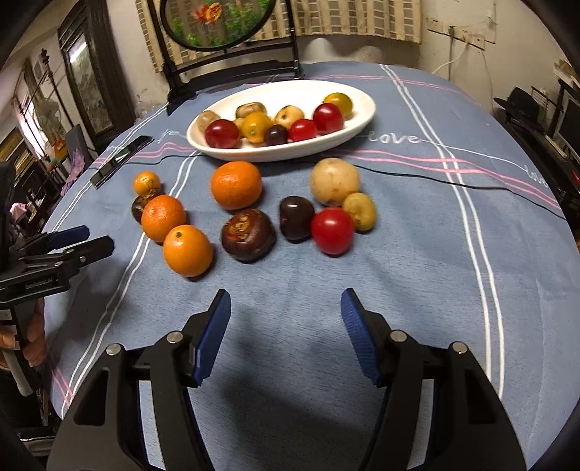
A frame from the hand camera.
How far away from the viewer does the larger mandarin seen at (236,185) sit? Maybe 173 mm.
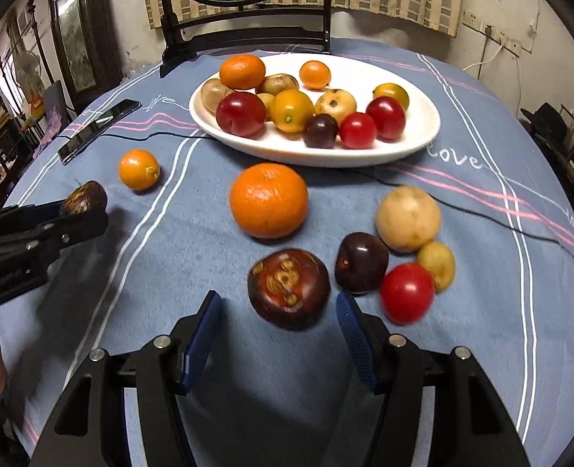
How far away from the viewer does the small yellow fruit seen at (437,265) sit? Maybe 109 mm.
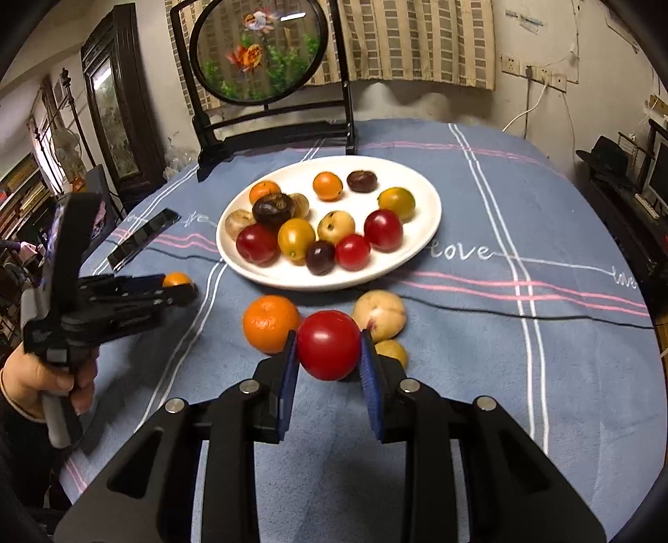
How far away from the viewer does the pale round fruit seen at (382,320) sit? Maybe 175 mm.
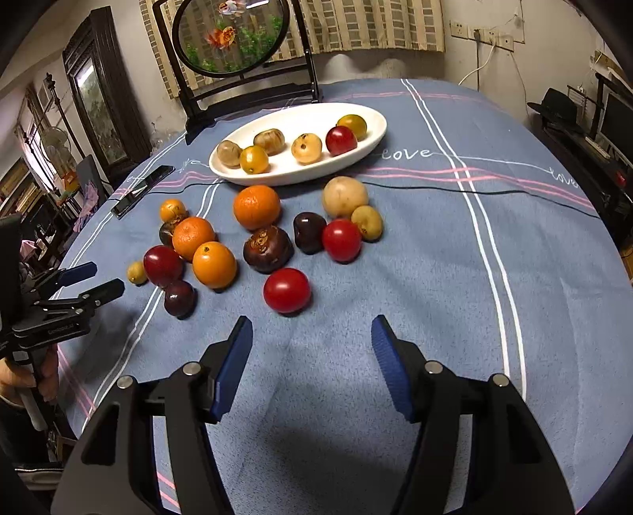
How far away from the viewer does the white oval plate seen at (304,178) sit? Maybe 241 mm.
